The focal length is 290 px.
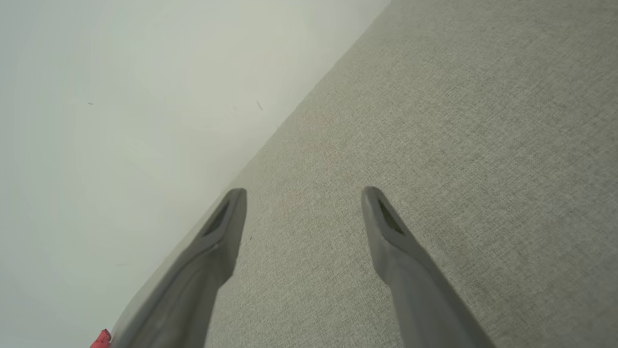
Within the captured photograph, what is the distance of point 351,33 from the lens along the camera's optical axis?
49.7cm

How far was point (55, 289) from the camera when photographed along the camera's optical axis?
733mm

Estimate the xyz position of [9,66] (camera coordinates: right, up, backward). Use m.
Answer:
(-0.464, 0.168, -0.447)

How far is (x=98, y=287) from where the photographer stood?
29.65 inches

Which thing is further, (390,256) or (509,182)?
(509,182)

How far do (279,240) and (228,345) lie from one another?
96mm

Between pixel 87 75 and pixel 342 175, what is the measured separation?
48.4 centimetres

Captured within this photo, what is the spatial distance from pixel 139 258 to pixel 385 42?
73.7 cm

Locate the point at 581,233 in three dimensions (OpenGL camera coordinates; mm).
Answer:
(114, -25, -115)

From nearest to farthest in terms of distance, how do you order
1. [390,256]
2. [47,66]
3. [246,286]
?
1. [390,256]
2. [246,286]
3. [47,66]

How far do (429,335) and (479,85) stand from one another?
0.577ft

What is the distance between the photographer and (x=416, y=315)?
0.063 m

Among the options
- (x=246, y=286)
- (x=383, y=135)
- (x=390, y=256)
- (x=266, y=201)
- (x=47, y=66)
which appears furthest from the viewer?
(x=47, y=66)

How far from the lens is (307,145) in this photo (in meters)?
0.299

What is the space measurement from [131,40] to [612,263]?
581mm

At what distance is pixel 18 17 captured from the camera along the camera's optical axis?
41.2 cm

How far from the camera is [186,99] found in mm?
524

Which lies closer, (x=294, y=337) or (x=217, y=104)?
(x=294, y=337)

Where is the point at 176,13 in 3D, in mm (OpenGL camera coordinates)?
(-198, 240, -448)

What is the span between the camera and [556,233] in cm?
12.1

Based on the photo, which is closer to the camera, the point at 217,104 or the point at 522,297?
the point at 522,297

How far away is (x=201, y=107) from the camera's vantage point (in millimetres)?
535
